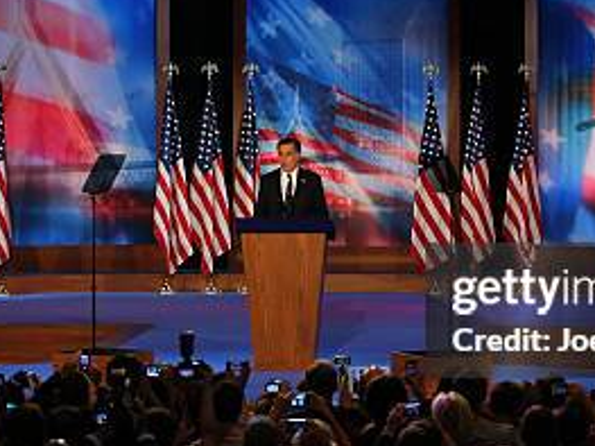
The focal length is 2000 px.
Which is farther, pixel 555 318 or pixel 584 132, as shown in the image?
pixel 584 132

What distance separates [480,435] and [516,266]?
1.32 meters

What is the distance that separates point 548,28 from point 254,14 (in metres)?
3.05

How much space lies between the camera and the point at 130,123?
20.7m

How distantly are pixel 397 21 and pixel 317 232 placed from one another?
7969 millimetres

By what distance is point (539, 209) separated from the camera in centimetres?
1974

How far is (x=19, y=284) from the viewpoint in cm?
1991

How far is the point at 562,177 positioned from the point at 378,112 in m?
2.00

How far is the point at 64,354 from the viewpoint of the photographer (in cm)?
1491

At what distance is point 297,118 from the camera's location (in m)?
20.8

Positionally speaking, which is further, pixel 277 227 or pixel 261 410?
pixel 277 227

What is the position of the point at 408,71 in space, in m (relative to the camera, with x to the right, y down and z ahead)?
(1.15, -1.57, 20.72)

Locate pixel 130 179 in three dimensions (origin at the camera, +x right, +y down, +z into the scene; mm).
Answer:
(-1722, -442, 20578)

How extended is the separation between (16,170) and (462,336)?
41.4 feet

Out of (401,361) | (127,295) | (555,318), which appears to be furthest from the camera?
(127,295)

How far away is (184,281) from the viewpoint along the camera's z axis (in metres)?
19.8

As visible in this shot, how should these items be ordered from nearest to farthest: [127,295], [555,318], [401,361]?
[555,318]
[401,361]
[127,295]

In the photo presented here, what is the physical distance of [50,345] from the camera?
620 inches

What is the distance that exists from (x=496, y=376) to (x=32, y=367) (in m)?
4.66

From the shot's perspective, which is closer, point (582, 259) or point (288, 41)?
point (582, 259)

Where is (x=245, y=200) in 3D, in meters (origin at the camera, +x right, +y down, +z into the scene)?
(-0.51, -0.22, 19.50)

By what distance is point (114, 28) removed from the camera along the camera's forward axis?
20.8 meters

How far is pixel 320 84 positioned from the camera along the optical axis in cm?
2079
